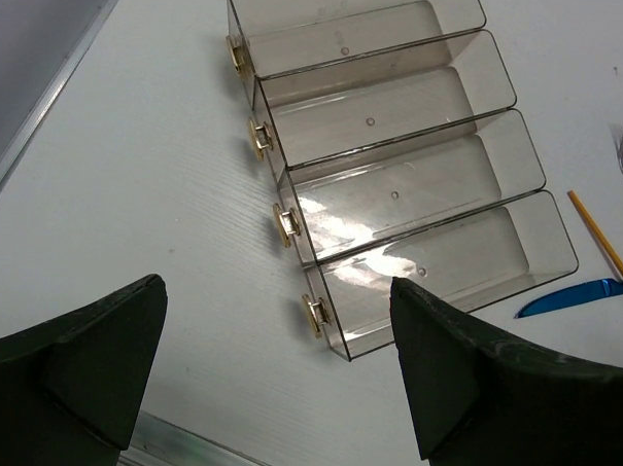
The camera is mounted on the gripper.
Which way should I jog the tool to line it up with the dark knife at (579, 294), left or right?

Going by the photo, right.

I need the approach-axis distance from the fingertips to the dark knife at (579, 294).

Around 13.7 centimeters forward.

